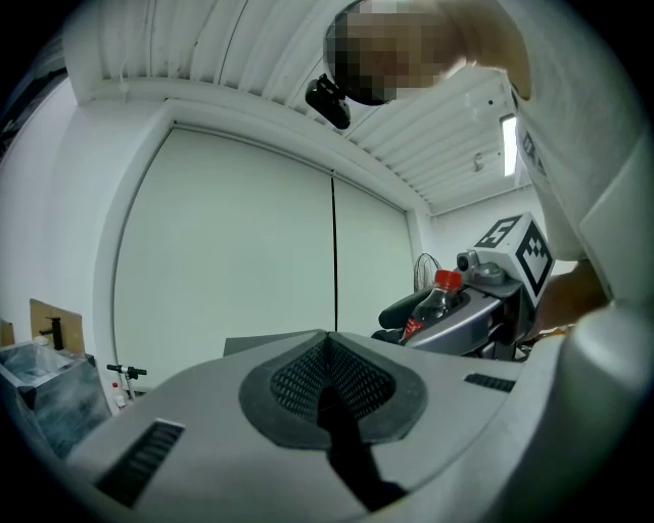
Determine the distance from point (406, 250) to point (387, 202). Measure in meters.
Answer:
0.80 m.
How much extra depth does point (406, 250) have over point (273, 125), in meters?
Answer:
1.26 m.
Which is the closer of the two, point (328, 265) or point (387, 202)?
Answer:
Point (328, 265).
Point (296, 295) is how far from the camera, in meters?
Answer:
1.21 m.
Find the distance between point (296, 295) and point (328, 265). Measure in meters.
Answer:
0.41 m.
How far off is point (197, 176) from whoever took this picture, in meters?
Answer:
0.88 m.
How far does point (218, 193) sit from point (273, 125), in meters?
Answer:
0.76 m.
